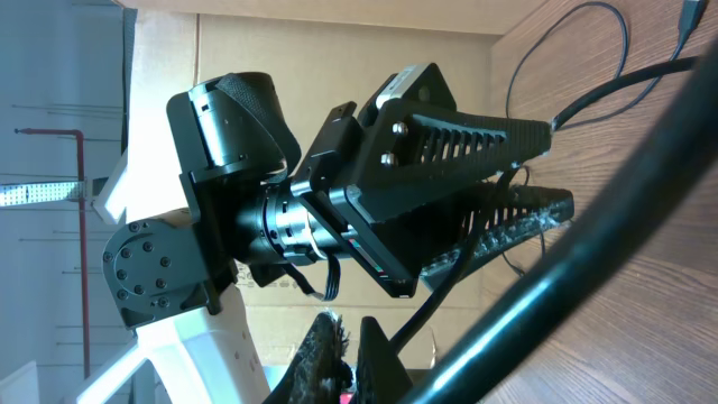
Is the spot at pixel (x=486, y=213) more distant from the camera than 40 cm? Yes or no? no
